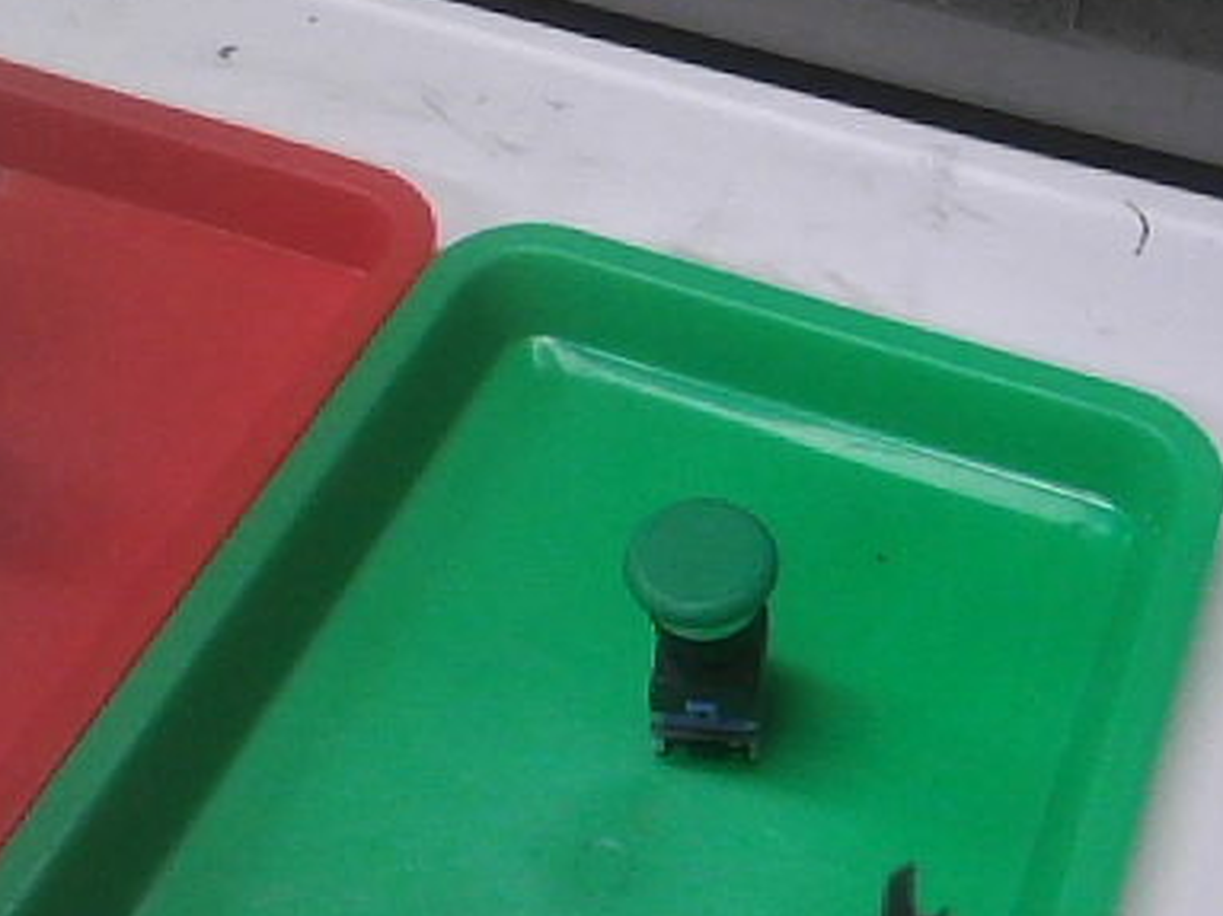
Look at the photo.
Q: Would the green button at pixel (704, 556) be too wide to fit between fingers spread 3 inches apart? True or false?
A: false
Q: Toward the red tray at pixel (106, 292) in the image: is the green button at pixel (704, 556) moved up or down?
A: up
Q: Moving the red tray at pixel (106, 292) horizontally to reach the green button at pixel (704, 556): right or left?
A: right
